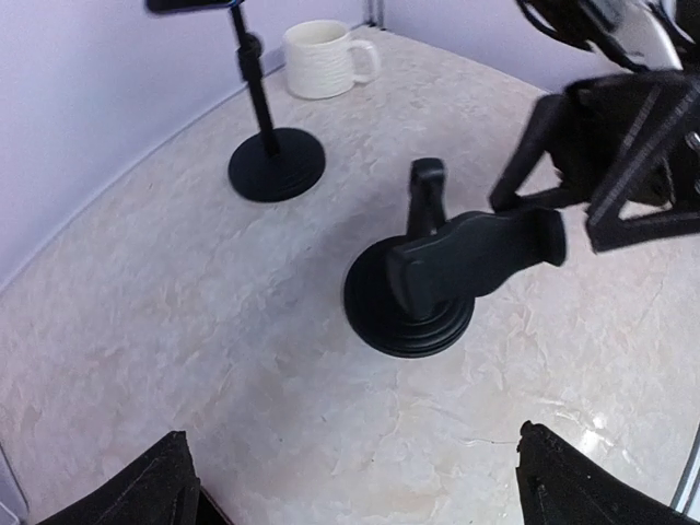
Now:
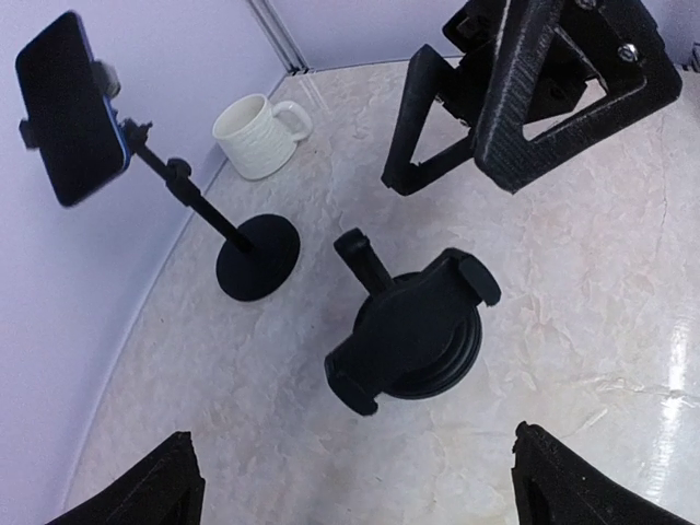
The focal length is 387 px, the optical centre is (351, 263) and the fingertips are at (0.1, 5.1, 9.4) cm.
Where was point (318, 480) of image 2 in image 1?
[259, 399]
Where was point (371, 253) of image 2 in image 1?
[439, 187]
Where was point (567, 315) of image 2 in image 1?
[549, 336]
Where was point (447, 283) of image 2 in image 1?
[525, 232]
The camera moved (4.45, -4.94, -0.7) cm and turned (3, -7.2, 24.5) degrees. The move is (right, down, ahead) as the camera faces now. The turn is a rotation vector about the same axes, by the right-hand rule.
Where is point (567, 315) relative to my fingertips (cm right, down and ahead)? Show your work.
In image 1: (549, 336)
Lens distortion: significant, but it mostly cancels in the depth
Without the rotation = (549, 336) rotated by (-3, 7.2, -24.5) degrees = (634, 256)
Shift in x = 634 - 567 = 67 px
Pixels from centre = 634 - 351 = 283 px
Depth = (focal length · move right - pixels from centre · move ahead) / shift = (387 · 4.45 - 283 · (-0.7)) / 67 = (1722.15 - (-198.1)) / 67 = 1920.25 / 67 = 28.7 cm
Right of the camera ≈ 18.0 cm
Down from the camera ≈ 4.4 cm
Offset = (right, down, depth) - fingertips = (18.0, 4.4, 28.7) - (0.1, 5.1, 9.4) = (17.9, -0.7, 19.3) cm
Would closing now pinch that exact spot? no
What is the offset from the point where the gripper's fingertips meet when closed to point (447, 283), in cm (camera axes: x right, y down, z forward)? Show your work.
In image 1: (525, 232)
Lens distortion: too large to triangulate
Estimated depth ≈ 15.1 cm
Right of the camera ≈ 3.9 cm
Down from the camera ≈ 0.8 cm
Offset = (right, down, depth) - fingertips = (3.9, 0.8, 15.1) - (0.1, 5.1, 9.4) = (3.8, -4.3, 5.7) cm
Would closing now pinch that exact spot? no
